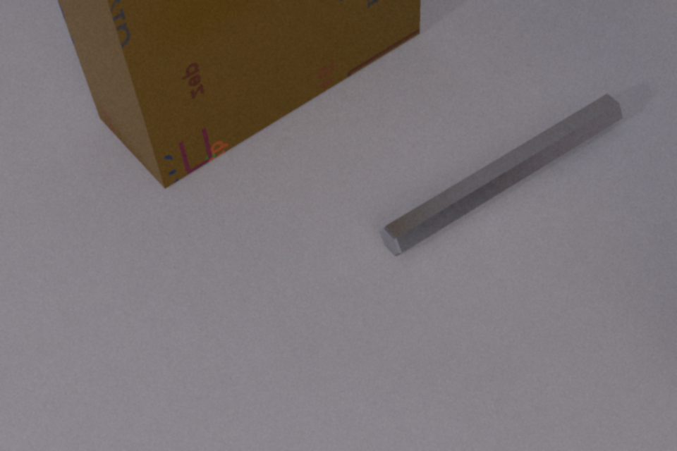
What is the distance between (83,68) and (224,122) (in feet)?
0.139

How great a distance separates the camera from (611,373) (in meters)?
0.228

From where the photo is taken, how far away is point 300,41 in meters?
0.267

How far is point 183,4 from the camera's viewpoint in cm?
23.0

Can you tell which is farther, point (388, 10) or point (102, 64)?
point (388, 10)

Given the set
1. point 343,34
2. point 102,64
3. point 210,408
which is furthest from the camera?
point 343,34

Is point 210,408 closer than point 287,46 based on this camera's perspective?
Yes

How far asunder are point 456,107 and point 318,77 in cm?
4.2

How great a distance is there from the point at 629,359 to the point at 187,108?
0.129 m

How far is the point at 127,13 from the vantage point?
0.221 m

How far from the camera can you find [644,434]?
0.219 metres

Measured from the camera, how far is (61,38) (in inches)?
12.19

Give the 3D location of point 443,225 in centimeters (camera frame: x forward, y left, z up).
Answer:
(25.1, -2.8, 0.0)

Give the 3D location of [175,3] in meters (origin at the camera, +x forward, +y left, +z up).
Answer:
(0.228, 0.039, 0.053)

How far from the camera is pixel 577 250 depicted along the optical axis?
0.250 metres

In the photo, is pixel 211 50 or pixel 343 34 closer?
pixel 211 50

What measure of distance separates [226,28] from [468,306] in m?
0.094

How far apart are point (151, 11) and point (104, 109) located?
0.190ft

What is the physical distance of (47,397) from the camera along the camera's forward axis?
0.232 metres

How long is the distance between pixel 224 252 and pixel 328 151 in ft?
0.144

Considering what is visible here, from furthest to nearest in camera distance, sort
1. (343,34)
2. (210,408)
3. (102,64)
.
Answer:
(343,34)
(102,64)
(210,408)

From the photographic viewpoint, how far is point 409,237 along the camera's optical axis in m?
0.247

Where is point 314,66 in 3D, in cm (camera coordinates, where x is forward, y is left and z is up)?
(27.8, 0.7, 4.6)
